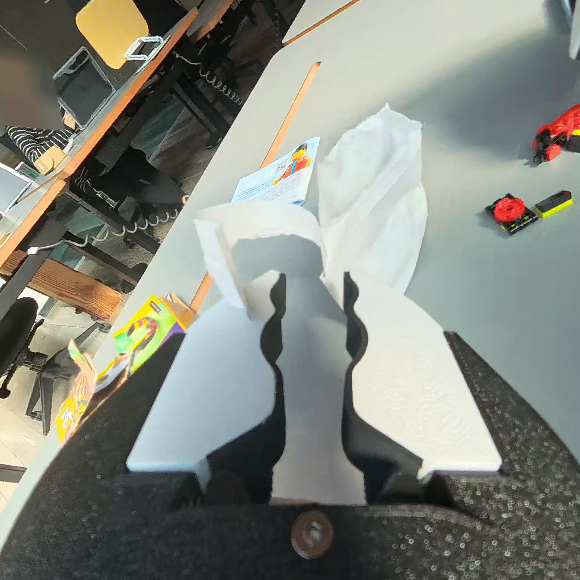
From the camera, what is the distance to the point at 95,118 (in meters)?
1.821

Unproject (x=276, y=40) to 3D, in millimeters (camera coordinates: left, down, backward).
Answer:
(110, -2473, -3505)

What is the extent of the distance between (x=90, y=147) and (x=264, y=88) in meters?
1.199

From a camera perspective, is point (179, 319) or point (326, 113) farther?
point (326, 113)

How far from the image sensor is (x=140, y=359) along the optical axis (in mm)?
294

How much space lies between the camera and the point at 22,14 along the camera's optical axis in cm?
331.8

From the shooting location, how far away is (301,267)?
307mm

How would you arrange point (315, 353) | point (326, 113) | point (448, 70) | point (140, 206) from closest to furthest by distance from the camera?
1. point (315, 353)
2. point (448, 70)
3. point (326, 113)
4. point (140, 206)

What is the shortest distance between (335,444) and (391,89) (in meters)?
0.363

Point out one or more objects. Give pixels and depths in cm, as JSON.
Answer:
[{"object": "white paper bag", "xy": [372, 197], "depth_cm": 17.7}]

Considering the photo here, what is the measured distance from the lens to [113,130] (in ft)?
5.472

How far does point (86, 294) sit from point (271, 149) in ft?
7.207

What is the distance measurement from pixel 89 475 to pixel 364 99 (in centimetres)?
43.7

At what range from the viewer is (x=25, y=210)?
1479 millimetres

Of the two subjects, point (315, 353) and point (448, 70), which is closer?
point (315, 353)

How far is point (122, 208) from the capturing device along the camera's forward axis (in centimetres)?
316.2

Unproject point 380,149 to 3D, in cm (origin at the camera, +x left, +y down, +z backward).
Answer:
(-5.2, -7.9, -19.3)

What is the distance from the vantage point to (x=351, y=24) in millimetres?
551
